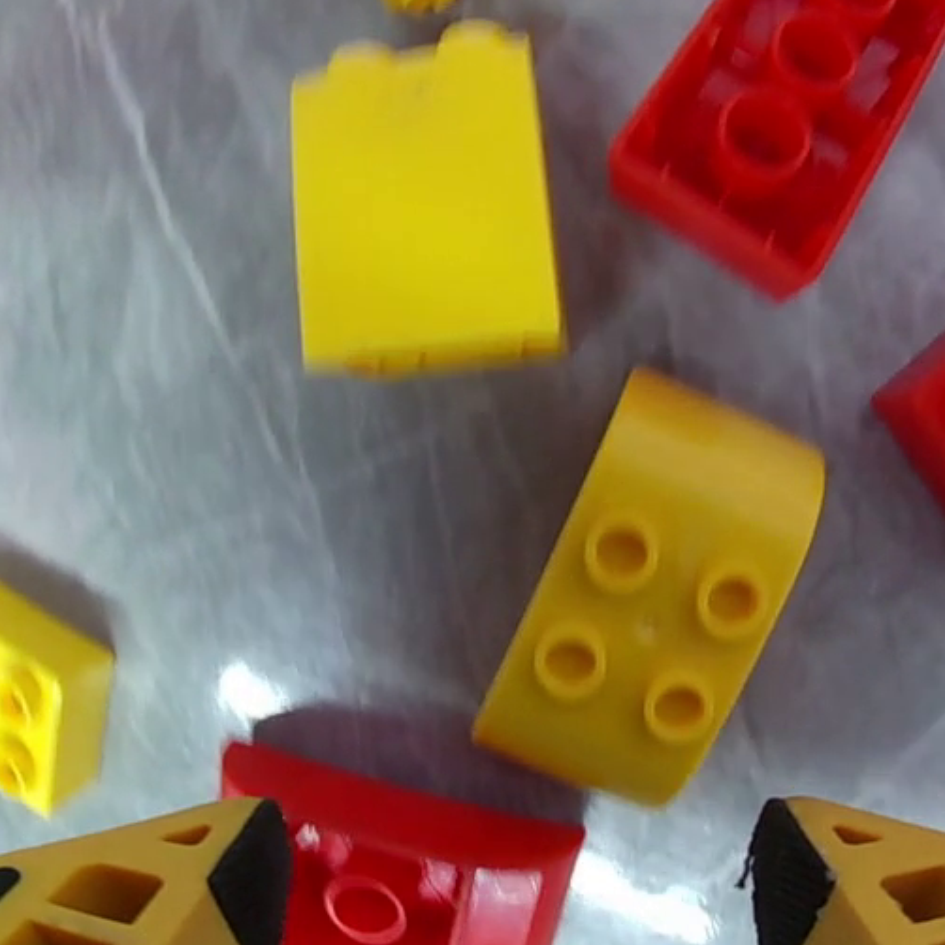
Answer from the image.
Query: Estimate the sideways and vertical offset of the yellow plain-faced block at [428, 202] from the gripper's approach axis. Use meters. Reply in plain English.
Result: In the gripper's own frame, pointing the fingers straight at the yellow plain-faced block at [428, 202] calls for a shift of 0.012m to the left and 0.069m up.
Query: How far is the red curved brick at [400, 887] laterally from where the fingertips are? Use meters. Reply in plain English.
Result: The side offset from the fingertips to the red curved brick at [400, 887] works out to 0.020m to the left.
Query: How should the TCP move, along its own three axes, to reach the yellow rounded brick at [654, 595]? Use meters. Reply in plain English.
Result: In the gripper's frame, the offset from the fingertips to the yellow rounded brick at [654, 595] is 0.016m to the right, 0.021m up and 0.025m forward.
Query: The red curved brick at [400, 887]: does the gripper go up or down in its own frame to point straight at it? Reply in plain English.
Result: To aim directly at the red curved brick at [400, 887], the end effector must shift, in its own frame, down.
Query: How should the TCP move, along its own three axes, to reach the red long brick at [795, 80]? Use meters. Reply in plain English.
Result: The TCP reaches the red long brick at [795, 80] after a tool-frame translation of 0.036m to the right, 0.086m up and 0.049m forward.
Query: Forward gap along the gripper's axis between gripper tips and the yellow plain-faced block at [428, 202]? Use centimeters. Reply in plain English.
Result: Along the gripper's pointing direction, the yellow plain-faced block at [428, 202] lies ahead of the fingertips by 3.8cm.
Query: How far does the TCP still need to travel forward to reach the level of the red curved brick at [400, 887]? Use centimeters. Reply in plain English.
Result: Projected onto the approach axis, the distance from the fingertips to the red curved brick at [400, 887] comes to 0.8cm.
